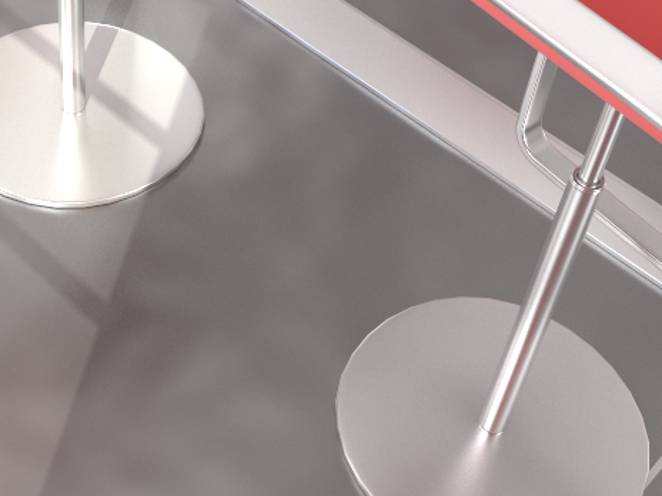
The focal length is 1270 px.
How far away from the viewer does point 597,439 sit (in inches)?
68.0

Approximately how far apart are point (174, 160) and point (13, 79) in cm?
31

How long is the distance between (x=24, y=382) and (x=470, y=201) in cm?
74

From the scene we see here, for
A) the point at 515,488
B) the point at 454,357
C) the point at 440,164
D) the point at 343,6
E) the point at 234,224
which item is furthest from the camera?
the point at 343,6

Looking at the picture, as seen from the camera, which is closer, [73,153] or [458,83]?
[73,153]

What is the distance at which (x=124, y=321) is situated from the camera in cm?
176

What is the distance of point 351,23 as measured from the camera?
86.0 inches

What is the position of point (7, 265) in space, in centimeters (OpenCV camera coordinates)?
(-46, 3, 180)

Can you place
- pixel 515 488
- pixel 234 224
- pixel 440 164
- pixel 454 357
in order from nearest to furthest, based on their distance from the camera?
pixel 515 488 < pixel 454 357 < pixel 234 224 < pixel 440 164

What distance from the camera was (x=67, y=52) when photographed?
74.7 inches

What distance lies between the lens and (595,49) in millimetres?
940

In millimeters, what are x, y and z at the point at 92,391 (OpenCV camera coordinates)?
(-317, 189, 1686)

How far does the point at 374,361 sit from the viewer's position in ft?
5.78

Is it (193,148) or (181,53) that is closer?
(193,148)

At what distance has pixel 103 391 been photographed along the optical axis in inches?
66.5

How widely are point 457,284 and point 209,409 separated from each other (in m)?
0.43

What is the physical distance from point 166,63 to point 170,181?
26 centimetres

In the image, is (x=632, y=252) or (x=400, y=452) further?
(x=632, y=252)

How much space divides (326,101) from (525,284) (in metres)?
0.47

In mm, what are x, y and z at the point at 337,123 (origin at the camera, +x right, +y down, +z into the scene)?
(10, -206, 2076)

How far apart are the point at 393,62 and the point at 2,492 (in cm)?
98

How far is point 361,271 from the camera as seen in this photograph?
1878 mm

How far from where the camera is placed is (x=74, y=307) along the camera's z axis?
5.81 feet
